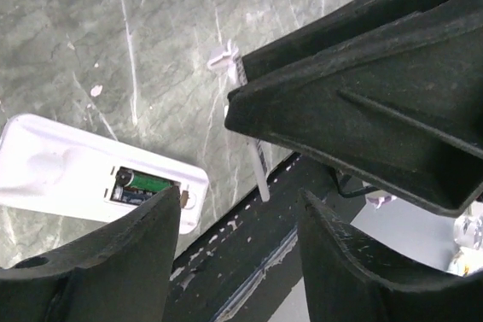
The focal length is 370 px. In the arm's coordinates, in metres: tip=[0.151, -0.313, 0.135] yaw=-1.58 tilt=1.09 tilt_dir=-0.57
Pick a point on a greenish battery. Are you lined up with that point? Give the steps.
Greenish battery: at (145, 182)
Where the gripper would land if it went straight down: (121, 176)
Gap right in the picture ≈ 0.016 m
Gap up in the picture ≈ -0.005 m
Picture right, in the arm's axes = (cos(yaw), sin(yaw)) = (cos(-1.58), sin(-1.58)) = (-0.009, -1.000)
Picture up, in the arm's axes = (-sin(yaw), cos(yaw)) = (1.000, -0.009)
Move = gap right × picture right + gap up × picture up = 0.016 × (-0.009, -1.000) + (-0.005) × (1.000, -0.009) = (-0.005, -0.016) m
Goal = tip + move = (0.151, -0.313) + (-0.005, -0.016) = (0.146, -0.329) m
Length of the move = √((-0.005)² + (-0.016)²) = 0.017 m
Lined up (within 0.02 m)? 0.017 < 0.02, so yes
